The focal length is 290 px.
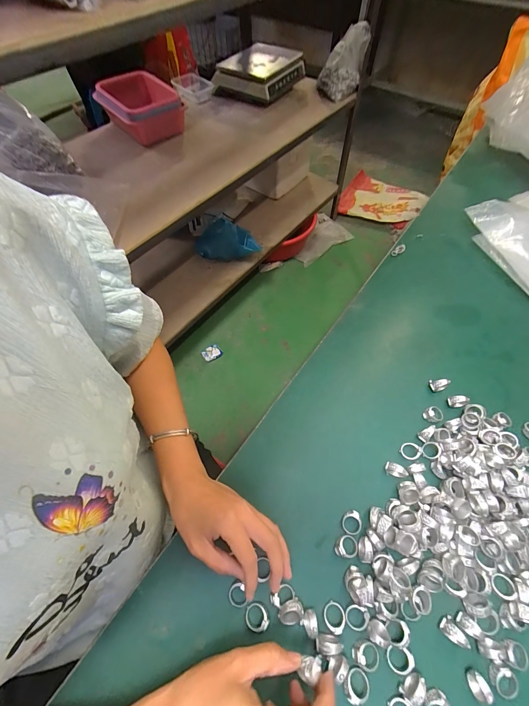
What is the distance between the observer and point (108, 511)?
0.21 meters

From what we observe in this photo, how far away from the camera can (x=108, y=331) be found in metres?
0.26

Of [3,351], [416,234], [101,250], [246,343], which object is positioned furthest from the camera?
[246,343]

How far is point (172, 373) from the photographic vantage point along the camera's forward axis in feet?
1.27

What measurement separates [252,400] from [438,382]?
2.570 ft

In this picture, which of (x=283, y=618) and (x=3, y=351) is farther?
(x=283, y=618)

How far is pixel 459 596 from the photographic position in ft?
0.95

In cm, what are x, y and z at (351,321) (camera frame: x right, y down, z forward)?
(14.0, -5.1, 46.4)

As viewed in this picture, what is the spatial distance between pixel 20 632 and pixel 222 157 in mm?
1258

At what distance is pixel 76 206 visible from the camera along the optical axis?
0.778ft

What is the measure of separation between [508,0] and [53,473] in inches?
92.03

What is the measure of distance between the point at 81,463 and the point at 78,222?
7.22 inches

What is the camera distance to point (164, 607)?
289 millimetres

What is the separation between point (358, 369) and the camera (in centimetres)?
42.8

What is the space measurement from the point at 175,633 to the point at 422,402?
383mm

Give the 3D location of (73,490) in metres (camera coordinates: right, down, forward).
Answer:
(-0.122, 0.088, 0.186)

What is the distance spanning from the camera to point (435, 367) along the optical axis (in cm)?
42.0

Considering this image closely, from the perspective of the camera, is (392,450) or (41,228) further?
(392,450)

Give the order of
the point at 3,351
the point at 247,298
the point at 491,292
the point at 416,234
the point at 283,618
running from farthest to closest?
the point at 247,298 > the point at 416,234 > the point at 491,292 > the point at 283,618 > the point at 3,351

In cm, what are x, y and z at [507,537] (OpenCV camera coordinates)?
(24.3, 18.4, 28.9)

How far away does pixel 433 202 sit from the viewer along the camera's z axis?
0.60m

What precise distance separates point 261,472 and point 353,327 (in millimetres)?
259

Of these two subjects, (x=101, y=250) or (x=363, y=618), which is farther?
(x=363, y=618)
